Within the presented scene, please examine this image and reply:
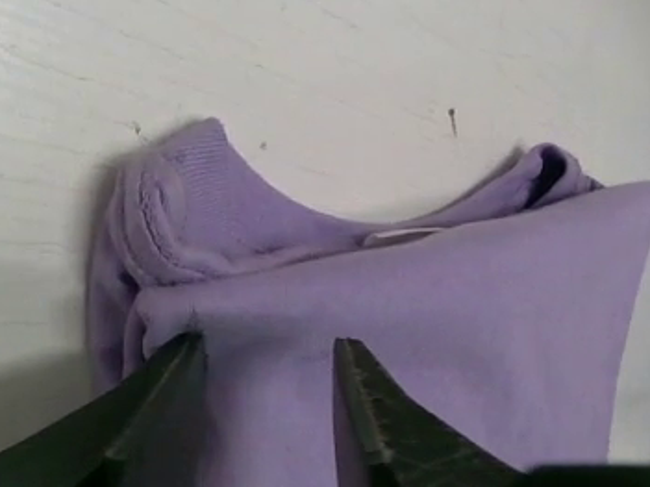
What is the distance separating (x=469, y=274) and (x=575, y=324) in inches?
3.75

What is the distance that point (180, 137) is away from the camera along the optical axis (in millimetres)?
153

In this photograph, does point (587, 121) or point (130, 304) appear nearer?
point (130, 304)

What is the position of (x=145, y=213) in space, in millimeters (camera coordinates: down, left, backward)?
(-6, 35, -142)

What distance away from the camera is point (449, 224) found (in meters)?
0.24

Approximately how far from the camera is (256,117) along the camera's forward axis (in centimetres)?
17.4

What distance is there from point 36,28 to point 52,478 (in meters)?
0.09

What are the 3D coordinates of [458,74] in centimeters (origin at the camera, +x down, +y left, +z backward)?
(-5.5, -4.3, -24.1)

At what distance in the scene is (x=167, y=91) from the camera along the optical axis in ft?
0.50

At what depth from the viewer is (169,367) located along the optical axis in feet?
0.39

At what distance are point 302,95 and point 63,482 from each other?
130 millimetres

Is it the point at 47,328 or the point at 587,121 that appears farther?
the point at 587,121

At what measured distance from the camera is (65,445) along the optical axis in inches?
3.36

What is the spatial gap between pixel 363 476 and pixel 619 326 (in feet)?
0.96

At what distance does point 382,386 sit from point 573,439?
0.792 feet

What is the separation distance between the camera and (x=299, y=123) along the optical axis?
0.607 ft

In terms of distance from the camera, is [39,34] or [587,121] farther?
[587,121]

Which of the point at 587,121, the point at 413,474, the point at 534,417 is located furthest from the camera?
the point at 587,121

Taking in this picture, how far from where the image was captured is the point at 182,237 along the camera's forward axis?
153mm

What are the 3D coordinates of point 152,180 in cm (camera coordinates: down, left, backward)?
(-1.2, 3.4, -14.3)

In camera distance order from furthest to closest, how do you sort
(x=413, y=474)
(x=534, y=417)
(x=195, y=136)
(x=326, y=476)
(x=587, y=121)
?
(x=587, y=121), (x=534, y=417), (x=326, y=476), (x=195, y=136), (x=413, y=474)

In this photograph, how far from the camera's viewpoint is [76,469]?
77 mm

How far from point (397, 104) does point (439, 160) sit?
3.0 cm
